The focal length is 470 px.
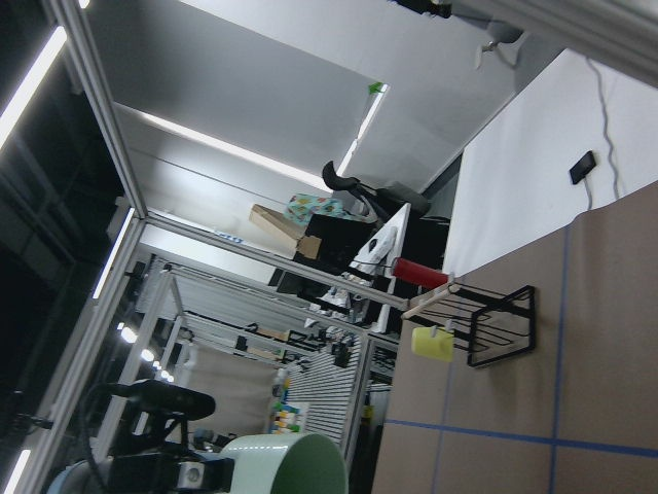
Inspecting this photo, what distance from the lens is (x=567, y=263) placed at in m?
0.845

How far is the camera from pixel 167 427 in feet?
1.616

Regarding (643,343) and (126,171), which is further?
(126,171)

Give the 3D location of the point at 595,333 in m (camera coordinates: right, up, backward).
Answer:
(0.408, -0.136, -0.725)

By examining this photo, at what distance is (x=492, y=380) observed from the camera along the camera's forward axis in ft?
3.073

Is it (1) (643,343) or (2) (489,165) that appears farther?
(2) (489,165)

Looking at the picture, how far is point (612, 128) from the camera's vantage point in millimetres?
975

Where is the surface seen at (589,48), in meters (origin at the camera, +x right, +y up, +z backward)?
(0.270, 0.204, -0.491)

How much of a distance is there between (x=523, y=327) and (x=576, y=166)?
0.405 metres

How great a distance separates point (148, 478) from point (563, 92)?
1.242 m

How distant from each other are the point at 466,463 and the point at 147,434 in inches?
26.94

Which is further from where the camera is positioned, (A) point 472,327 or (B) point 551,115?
(B) point 551,115

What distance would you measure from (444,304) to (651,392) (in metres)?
0.657

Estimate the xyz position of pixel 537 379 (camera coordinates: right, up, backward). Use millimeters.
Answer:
(358, -231, -817)

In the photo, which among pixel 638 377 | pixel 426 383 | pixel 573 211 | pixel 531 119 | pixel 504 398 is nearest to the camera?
pixel 638 377

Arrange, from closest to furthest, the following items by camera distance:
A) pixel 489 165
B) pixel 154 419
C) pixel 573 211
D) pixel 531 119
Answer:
pixel 154 419 → pixel 573 211 → pixel 531 119 → pixel 489 165

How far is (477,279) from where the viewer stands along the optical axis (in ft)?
3.739

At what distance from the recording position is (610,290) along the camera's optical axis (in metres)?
0.727

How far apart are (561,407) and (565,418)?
0.069 ft

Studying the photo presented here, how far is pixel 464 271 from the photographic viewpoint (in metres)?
1.390

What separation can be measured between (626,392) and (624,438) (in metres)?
0.060

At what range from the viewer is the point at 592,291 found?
2.498 feet

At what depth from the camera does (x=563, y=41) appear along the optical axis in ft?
1.617
